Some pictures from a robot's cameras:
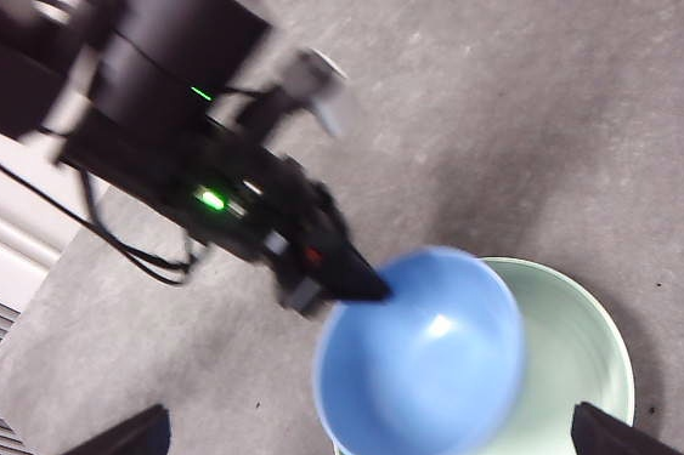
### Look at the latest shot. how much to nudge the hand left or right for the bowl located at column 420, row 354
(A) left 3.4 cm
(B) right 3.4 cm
(B)

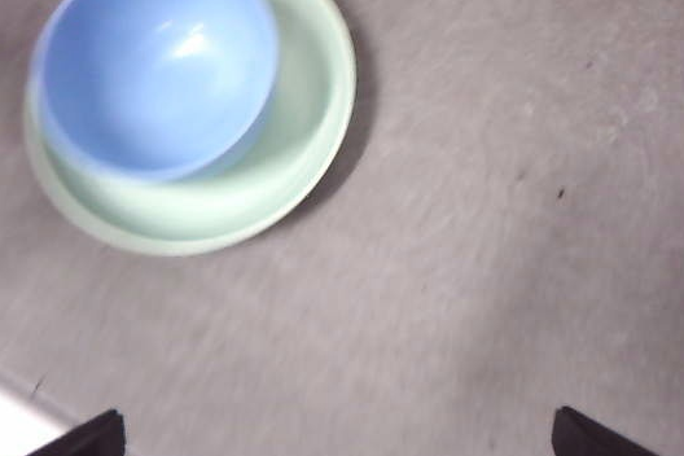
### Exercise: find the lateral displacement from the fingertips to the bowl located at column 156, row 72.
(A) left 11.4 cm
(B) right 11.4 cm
(A)

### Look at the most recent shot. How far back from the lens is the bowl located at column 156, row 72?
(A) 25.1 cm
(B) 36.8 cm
(B)

